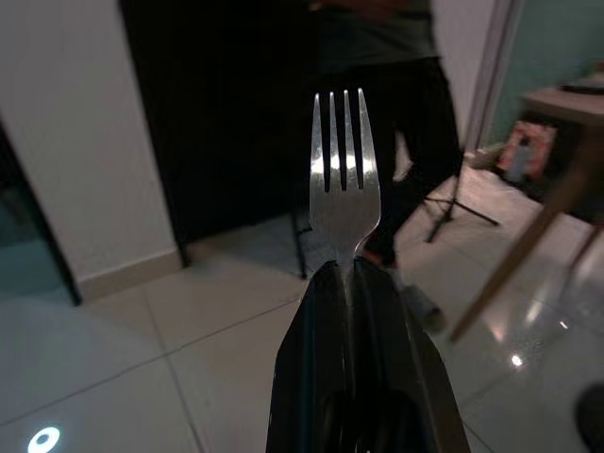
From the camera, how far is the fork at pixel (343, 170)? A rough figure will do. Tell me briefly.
Looks like 12 cm.
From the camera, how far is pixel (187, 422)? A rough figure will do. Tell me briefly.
Looks like 89 cm.
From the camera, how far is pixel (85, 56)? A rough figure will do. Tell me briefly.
Looks like 92 cm.
